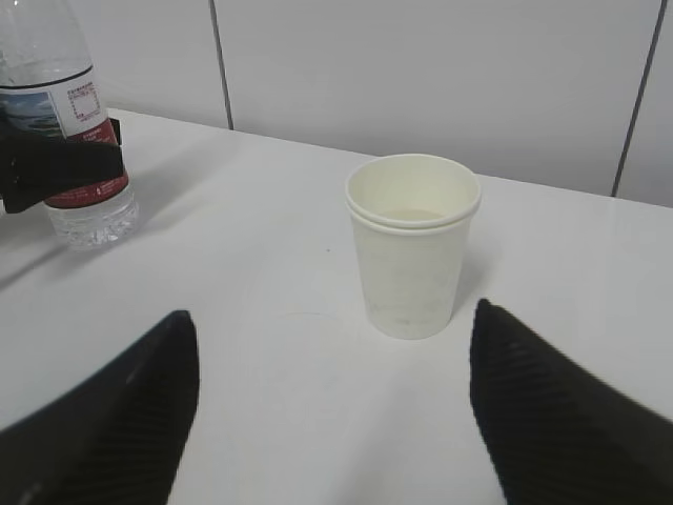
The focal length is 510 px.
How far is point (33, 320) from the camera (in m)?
0.330
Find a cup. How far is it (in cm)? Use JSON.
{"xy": [412, 247], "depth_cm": 25.5}
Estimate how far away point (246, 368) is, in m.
0.281
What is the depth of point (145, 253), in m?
0.386
